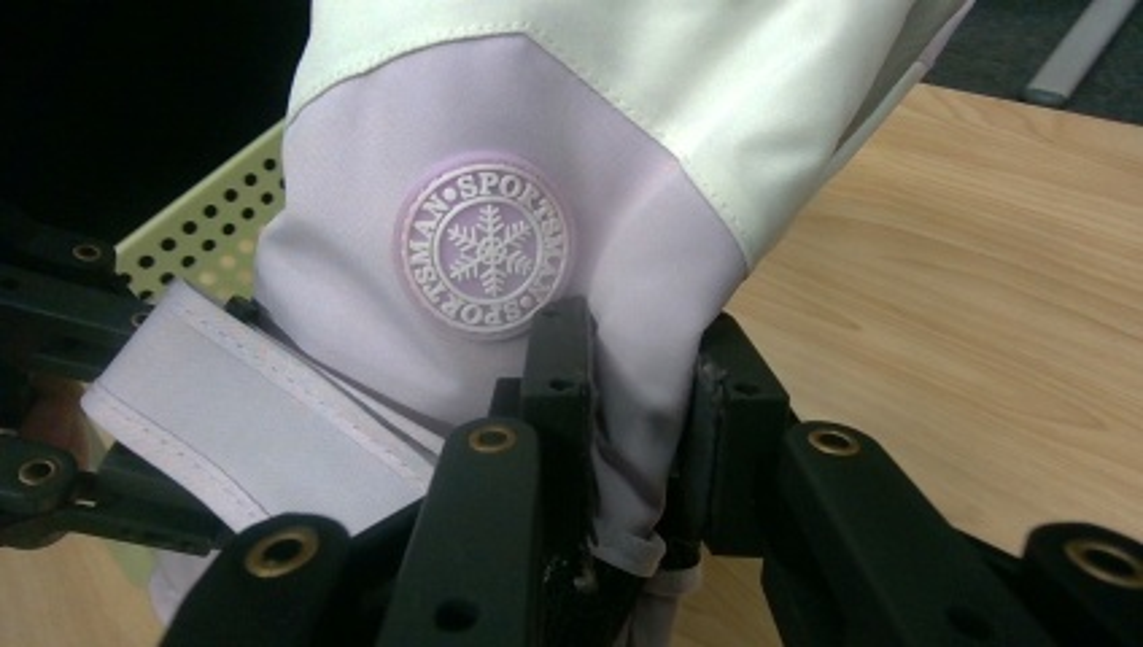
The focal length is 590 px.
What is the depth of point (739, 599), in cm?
23.2
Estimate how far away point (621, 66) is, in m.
0.088
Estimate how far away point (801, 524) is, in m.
0.066
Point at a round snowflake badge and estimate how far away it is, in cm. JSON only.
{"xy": [486, 235], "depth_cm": 9.0}
